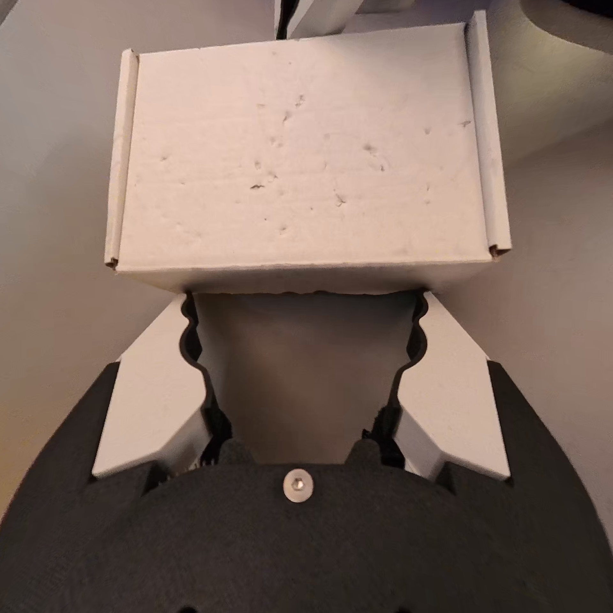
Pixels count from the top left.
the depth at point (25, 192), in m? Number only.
0.173
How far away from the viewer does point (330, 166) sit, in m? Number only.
0.103
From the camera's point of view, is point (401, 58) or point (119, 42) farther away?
point (119, 42)
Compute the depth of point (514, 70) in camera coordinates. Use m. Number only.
0.168
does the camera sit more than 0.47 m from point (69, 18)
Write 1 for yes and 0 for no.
0
